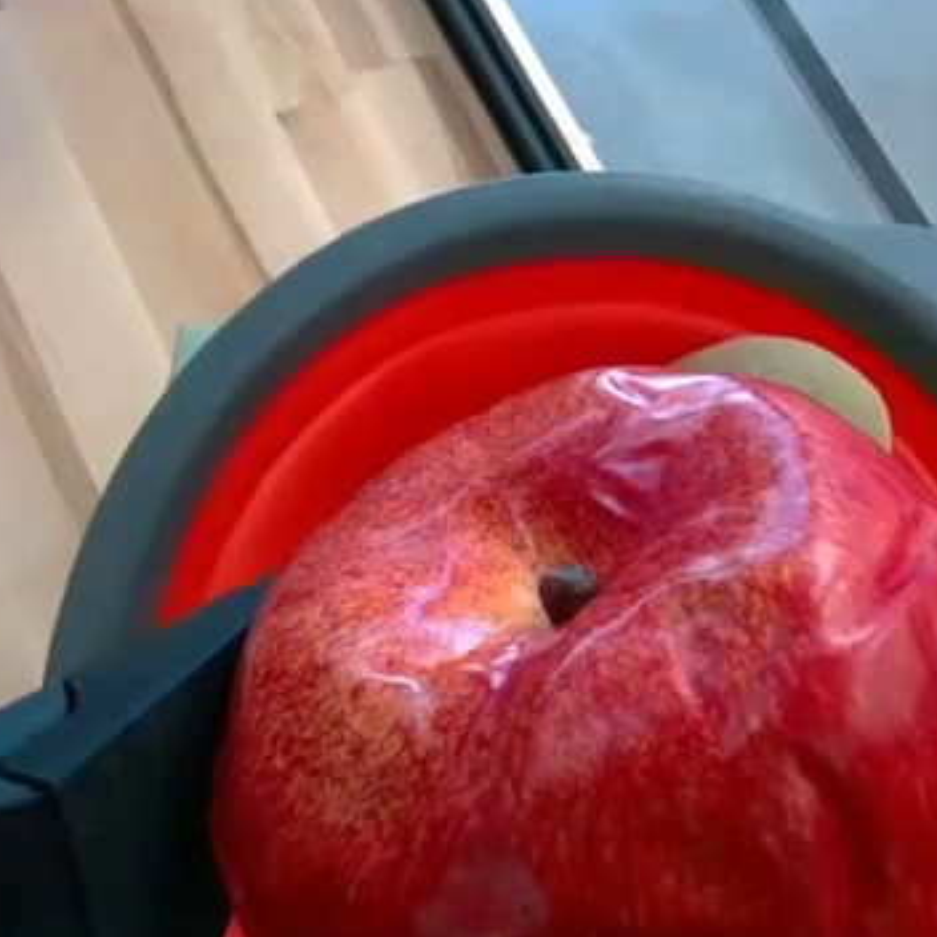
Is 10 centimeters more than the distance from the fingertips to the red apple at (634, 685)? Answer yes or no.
Yes.
